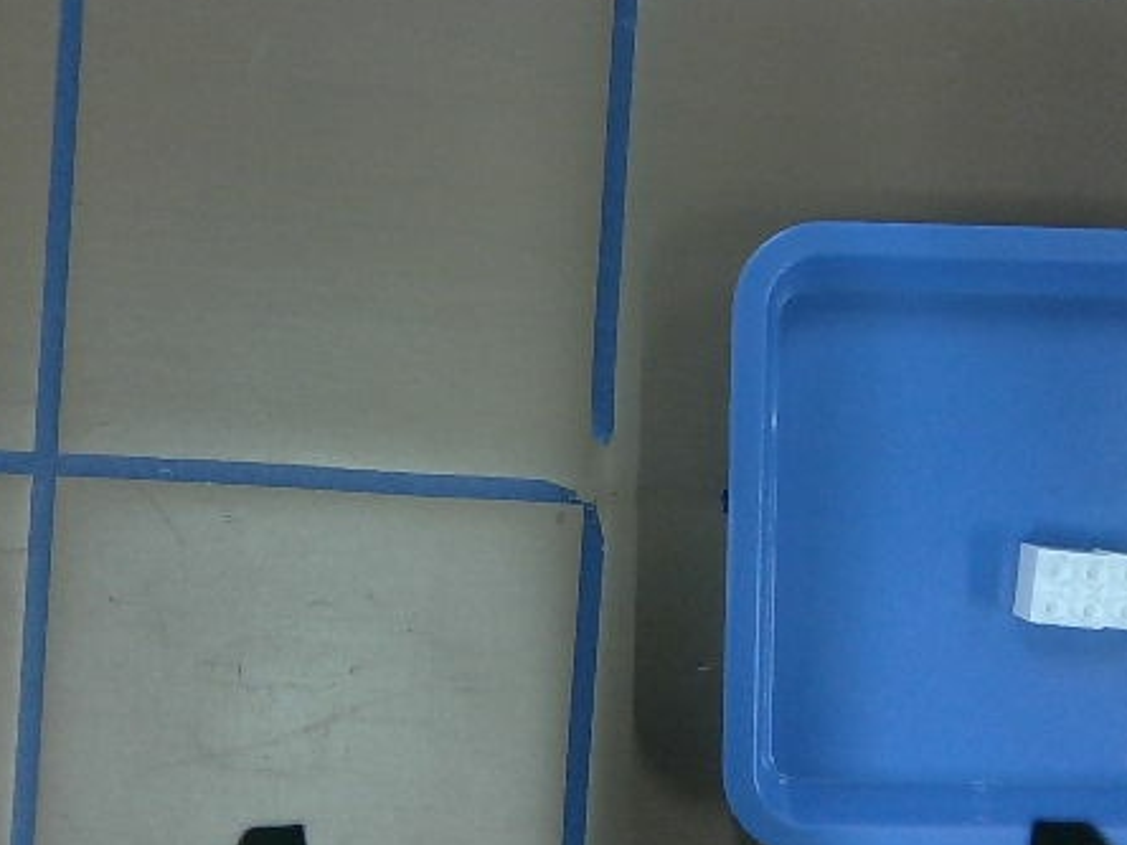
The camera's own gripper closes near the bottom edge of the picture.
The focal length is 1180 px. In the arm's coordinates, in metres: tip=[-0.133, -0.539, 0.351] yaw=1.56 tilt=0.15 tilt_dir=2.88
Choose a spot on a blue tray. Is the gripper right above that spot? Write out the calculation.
Blue tray: pixel (958, 394)
Spot straight below the gripper: (590, 569)
Offset right in the image ≈ 0.166 m
Offset up in the image ≈ 0.074 m
Image right, in the arm's axes = (cos(yaw), sin(yaw)) = (cos(1.56), sin(1.56)) = (0.011, 1.000)
Image up, in the arm's axes = (-sin(yaw), cos(yaw)) = (-1.000, 0.011)
Move = offset right × image right + offset up × image up = 0.166 × (0.011, 1.000) + 0.074 × (-1.000, 0.011) = (-0.072, 0.167) m
Goal = tip + move = (-0.133, -0.539) + (-0.072, 0.167) = (-0.205, -0.372) m
Distance to move = √((-0.072)² + 0.167²) = 0.182 m
Lined up (within 0.02 m)? 0.182 ≥ 0.02, so no
